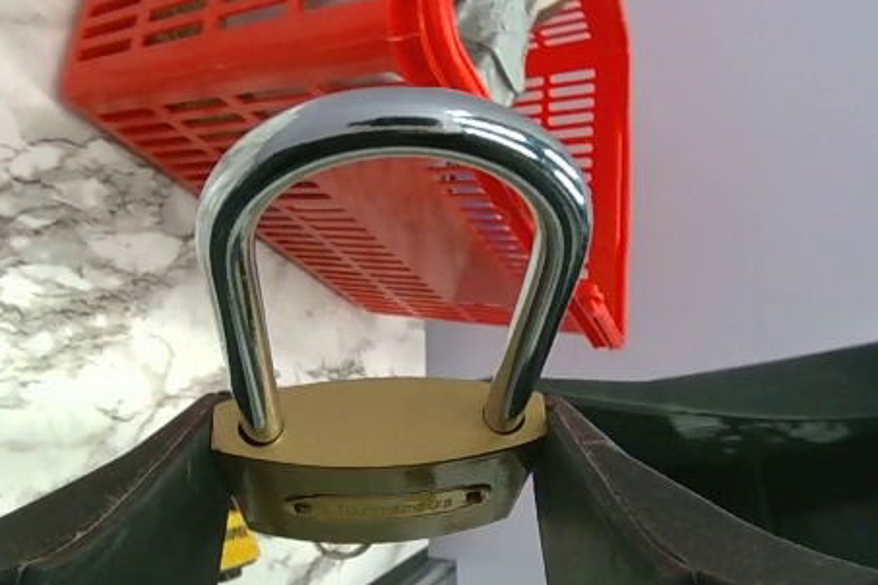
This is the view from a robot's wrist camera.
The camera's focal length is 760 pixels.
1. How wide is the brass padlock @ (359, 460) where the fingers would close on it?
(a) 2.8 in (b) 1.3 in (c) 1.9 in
c
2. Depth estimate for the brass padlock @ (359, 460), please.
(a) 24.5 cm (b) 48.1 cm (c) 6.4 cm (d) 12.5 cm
d
